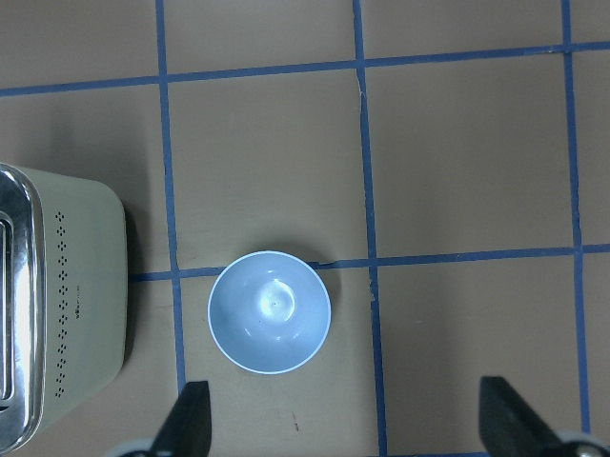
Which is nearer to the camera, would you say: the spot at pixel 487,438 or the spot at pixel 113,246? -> the spot at pixel 487,438
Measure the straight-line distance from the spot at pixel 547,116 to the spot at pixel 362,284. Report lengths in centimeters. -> 29.2 cm
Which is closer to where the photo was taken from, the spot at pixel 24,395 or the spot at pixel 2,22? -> the spot at pixel 24,395
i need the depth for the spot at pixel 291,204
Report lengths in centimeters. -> 52.9 cm
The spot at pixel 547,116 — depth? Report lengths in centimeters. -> 51.4 cm
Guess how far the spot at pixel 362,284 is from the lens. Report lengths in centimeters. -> 52.7 cm
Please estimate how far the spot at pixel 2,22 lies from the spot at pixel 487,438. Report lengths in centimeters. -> 67.2 cm
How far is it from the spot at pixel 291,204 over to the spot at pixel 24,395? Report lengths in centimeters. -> 32.0 cm
